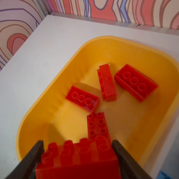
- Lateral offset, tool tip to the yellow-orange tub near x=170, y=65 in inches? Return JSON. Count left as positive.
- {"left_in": -5.1}
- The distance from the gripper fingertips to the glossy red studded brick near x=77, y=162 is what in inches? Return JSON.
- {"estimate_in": 1.1}
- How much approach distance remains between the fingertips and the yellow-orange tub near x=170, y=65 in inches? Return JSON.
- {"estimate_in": 2.8}
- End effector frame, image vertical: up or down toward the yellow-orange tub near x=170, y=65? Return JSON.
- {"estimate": "up"}
